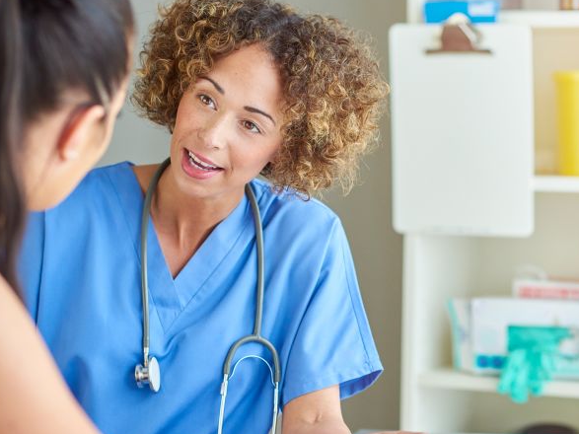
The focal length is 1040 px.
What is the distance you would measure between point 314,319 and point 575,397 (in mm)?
1100

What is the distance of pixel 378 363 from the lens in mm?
1562

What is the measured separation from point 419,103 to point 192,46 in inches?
26.0

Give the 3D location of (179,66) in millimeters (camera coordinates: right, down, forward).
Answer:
(-170, -231, 1602)

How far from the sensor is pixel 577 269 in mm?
2429

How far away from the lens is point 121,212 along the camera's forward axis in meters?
1.57

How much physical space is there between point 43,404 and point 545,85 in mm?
1840

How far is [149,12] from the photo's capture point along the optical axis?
2.75 meters

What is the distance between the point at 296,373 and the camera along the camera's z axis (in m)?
1.50

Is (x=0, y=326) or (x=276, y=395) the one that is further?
(x=276, y=395)

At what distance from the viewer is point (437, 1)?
2.12 metres

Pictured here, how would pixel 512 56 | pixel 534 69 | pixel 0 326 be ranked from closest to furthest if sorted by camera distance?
1. pixel 0 326
2. pixel 512 56
3. pixel 534 69

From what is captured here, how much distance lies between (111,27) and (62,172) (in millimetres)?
135

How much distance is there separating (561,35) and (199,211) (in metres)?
1.15

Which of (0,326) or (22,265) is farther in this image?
(22,265)

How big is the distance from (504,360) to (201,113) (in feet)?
3.19

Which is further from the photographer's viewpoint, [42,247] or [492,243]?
[492,243]

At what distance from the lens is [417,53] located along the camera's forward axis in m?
2.08

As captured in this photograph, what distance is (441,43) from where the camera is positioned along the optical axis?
2.06m

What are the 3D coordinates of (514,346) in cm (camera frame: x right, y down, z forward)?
(47, 27, 217)

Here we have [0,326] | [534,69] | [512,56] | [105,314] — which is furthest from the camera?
[534,69]

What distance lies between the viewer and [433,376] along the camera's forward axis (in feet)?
7.24

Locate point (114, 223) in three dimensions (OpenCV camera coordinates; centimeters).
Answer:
(-26, 1, 156)
